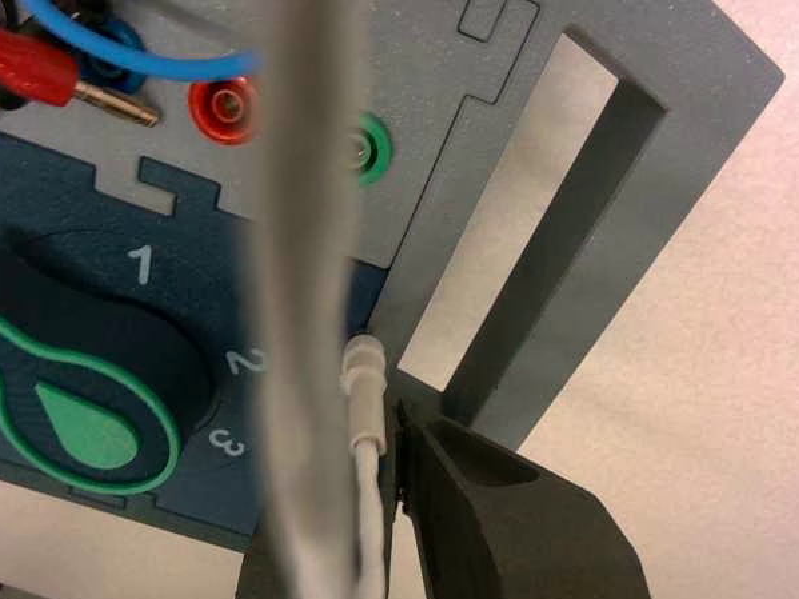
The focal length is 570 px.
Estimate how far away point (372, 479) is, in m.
0.09
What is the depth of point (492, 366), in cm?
13.2
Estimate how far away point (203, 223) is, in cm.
11.7
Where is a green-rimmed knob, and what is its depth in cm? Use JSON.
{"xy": [96, 374], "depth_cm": 11.7}
